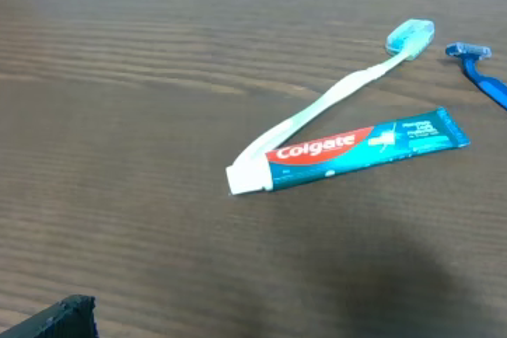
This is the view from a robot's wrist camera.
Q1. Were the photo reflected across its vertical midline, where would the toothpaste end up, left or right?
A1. left

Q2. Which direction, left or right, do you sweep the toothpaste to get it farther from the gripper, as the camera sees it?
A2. right

